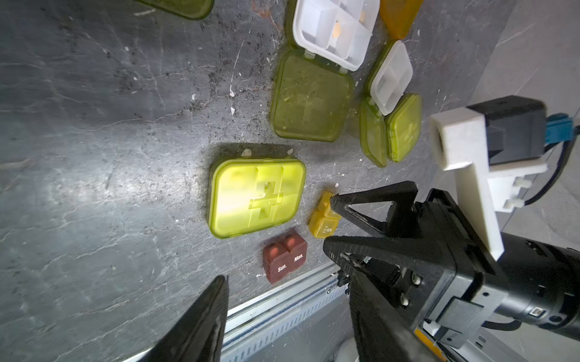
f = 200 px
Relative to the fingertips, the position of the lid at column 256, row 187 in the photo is higher.
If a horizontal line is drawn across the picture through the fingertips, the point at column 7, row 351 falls below it.
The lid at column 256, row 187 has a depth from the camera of 18.2 cm.
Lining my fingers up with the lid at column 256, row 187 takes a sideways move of 2.9 cm to the left.
